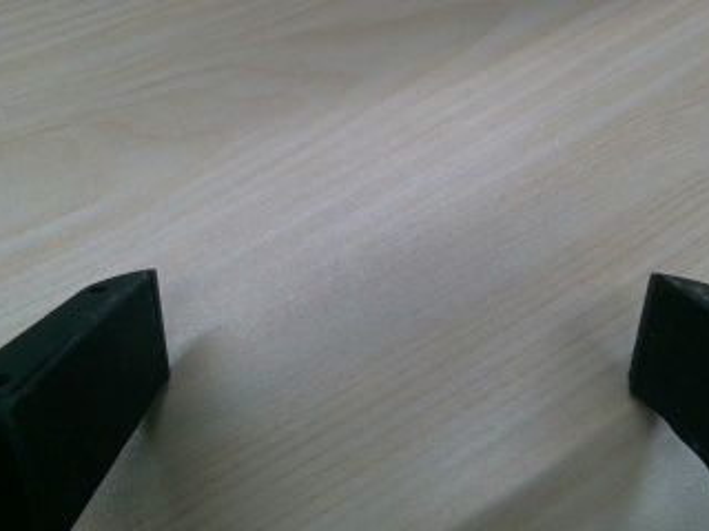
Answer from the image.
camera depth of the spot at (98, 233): 11cm
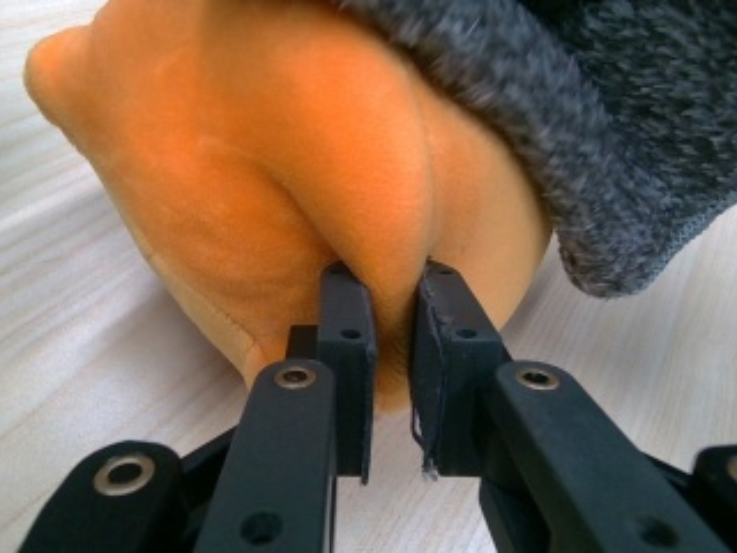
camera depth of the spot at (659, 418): 18cm
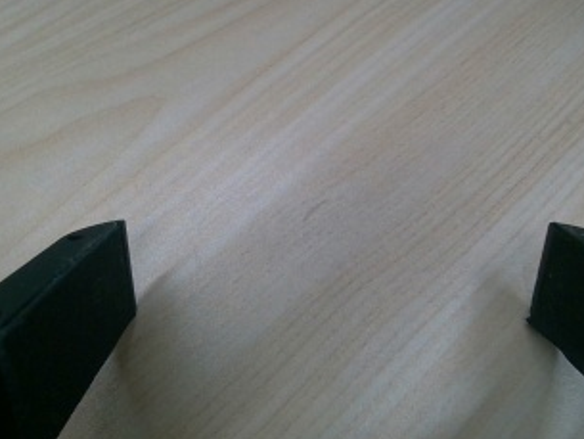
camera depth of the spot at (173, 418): 9cm
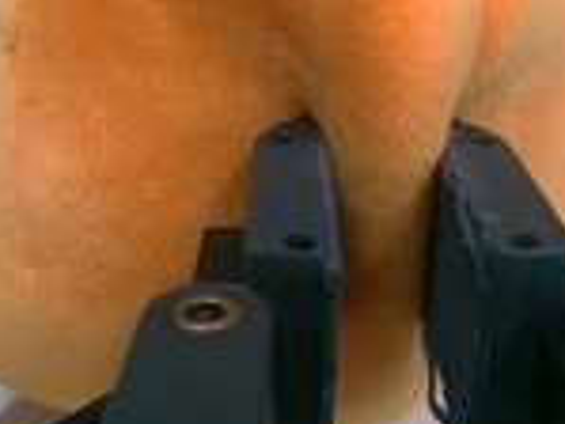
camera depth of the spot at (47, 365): 12cm
